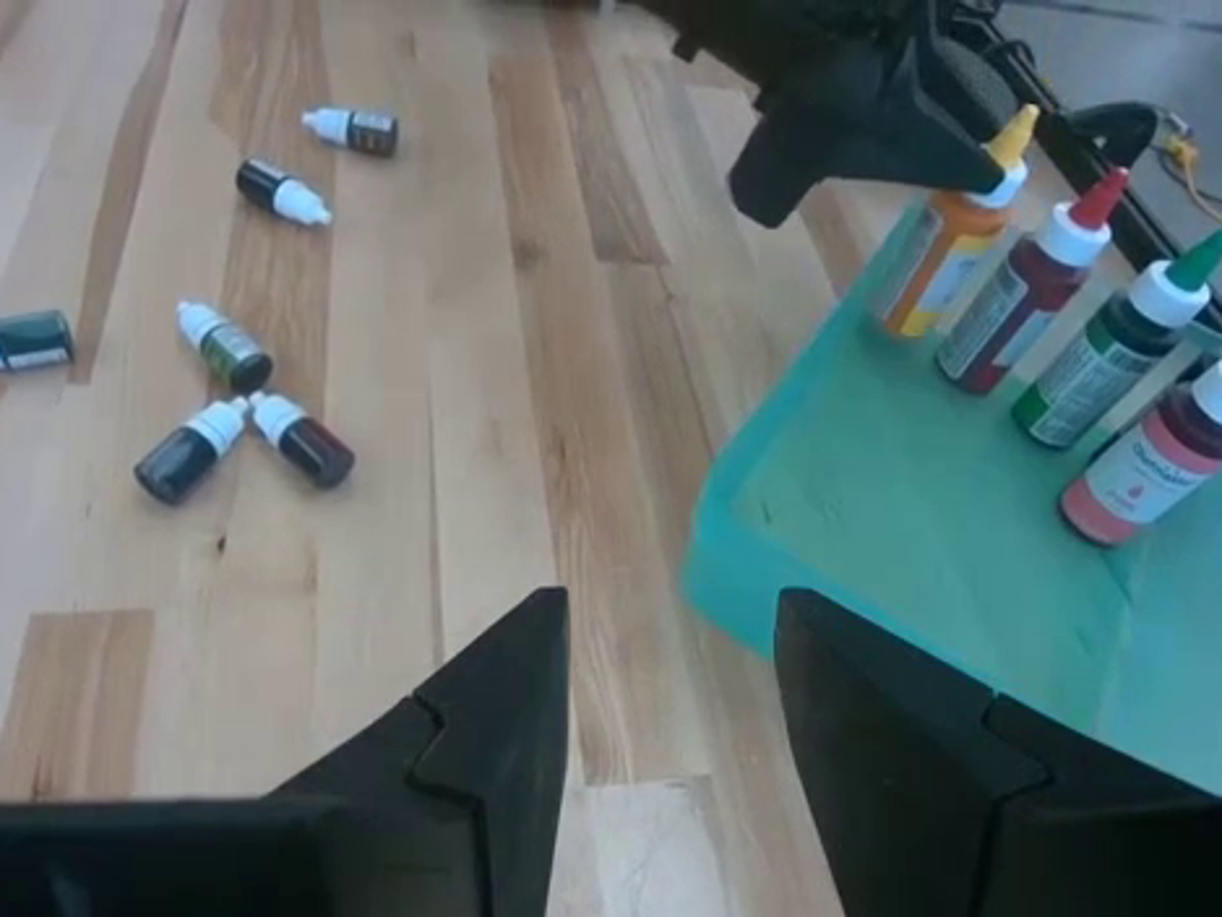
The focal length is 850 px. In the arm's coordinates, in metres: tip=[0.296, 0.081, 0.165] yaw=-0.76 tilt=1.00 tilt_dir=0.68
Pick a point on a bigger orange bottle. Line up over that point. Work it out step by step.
Bigger orange bottle: at (965, 217)
Where the gripper would land: (502, 886)
Error right in the image: about 0.170 m
Error up in the image: about 0.254 m
Image right, in the arm's axes = (cos(yaw), sin(yaw)) = (cos(-0.76), sin(-0.76)) = (0.725, -0.689)
Image up, in the arm's axes = (-sin(yaw), cos(yaw)) = (0.689, 0.725)
Move = error right * image right + error up * image up = 0.170 * (0.725, -0.689) + 0.254 * (0.689, 0.725) = (0.298, 0.067) m
New position = tip + move = (0.296, 0.081) + (0.298, 0.067) = (0.594, 0.148) m
Length of the move = sqrt(0.298^2 + 0.067^2) = 0.305 m
Lined up before moving (within 0.02 m)? 0.305 >= 0.02, so no
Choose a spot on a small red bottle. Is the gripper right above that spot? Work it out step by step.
Small red bottle: at (1035, 285)
Where the gripper would land: (502, 886)
Error right in the image: about 0.214 m
Error up in the image: about 0.244 m
Image right, in the arm's axes = (cos(yaw), sin(yaw)) = (cos(-0.76), sin(-0.76)) = (0.725, -0.689)
Image up, in the arm's axes = (-sin(yaw), cos(yaw)) = (0.689, 0.725)
Move = error right * image right + error up * image up = 0.214 * (0.725, -0.689) + 0.244 * (0.689, 0.725) = (0.323, 0.029) m
New position = tip + move = (0.296, 0.081) + (0.323, 0.029) = (0.619, 0.110) m
Length of the move = sqrt(0.323^2 + 0.029^2) = 0.324 m
Lined up (within 0.02 m)? 0.324 >= 0.02, so no
